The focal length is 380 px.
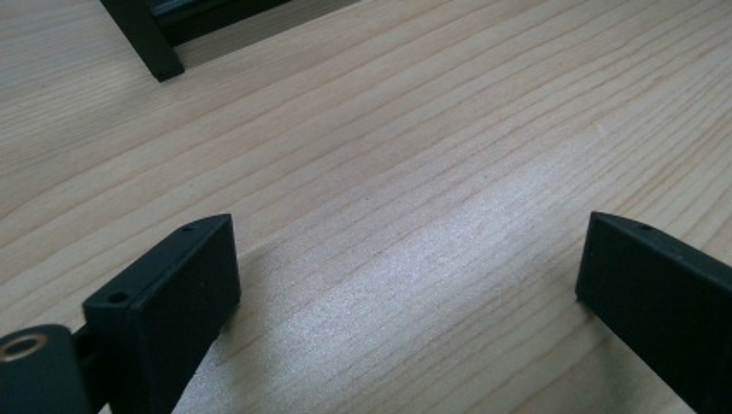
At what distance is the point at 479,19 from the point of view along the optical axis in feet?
0.54

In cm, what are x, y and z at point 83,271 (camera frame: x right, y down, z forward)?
(-8.4, 1.9, 11.1)

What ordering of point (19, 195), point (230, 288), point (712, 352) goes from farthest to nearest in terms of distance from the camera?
point (19, 195)
point (230, 288)
point (712, 352)

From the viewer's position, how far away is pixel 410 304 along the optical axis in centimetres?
10.5

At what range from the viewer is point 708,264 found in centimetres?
6.5

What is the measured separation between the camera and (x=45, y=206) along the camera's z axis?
0.400 feet

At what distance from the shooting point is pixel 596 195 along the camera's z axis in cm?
12.1

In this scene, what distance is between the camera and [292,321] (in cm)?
10.3

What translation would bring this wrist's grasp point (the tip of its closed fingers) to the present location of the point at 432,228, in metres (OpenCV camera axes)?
(0.011, -0.001, 0.003)

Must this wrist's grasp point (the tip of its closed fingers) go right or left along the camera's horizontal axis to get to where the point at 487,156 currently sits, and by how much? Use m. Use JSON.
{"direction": "right", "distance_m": 0.032}

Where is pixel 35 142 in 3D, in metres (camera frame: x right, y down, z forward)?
(-0.120, -0.024, 0.134)

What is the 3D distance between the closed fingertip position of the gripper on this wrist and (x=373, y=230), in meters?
0.008

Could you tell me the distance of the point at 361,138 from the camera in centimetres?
13.3

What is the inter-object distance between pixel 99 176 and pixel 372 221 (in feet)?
0.31

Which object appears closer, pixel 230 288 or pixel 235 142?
pixel 230 288

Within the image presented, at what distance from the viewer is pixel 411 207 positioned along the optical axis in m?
0.12

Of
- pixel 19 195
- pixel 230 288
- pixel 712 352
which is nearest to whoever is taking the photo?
pixel 712 352

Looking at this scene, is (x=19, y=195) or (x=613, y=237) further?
(x=19, y=195)

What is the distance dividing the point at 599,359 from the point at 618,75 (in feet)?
0.36

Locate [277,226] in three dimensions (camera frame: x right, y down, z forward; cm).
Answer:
(-2.8, 0.6, 11.7)

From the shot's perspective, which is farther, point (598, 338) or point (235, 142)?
point (235, 142)

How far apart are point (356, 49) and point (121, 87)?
9.5 centimetres

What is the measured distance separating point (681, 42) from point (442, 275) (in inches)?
5.80

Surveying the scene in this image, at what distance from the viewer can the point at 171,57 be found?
14.2cm

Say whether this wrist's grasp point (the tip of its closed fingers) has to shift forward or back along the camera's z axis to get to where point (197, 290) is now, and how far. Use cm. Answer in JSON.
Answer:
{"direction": "back", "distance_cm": 4.1}

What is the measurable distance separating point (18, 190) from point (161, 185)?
0.05 meters
